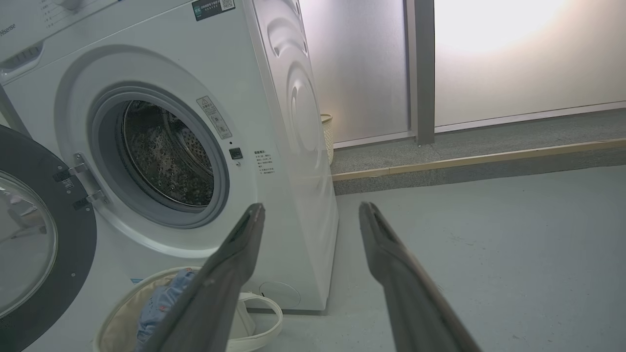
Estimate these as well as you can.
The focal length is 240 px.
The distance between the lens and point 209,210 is 0.56 metres.
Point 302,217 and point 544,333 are 0.58 metres apart.
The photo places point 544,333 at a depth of 0.49 metres.
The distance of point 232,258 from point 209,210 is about 0.53 metres.
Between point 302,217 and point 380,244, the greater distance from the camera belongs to point 302,217.
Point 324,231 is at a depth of 0.71 metres.
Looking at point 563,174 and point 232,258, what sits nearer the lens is point 232,258.
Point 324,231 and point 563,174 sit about 1.07 metres from each other.
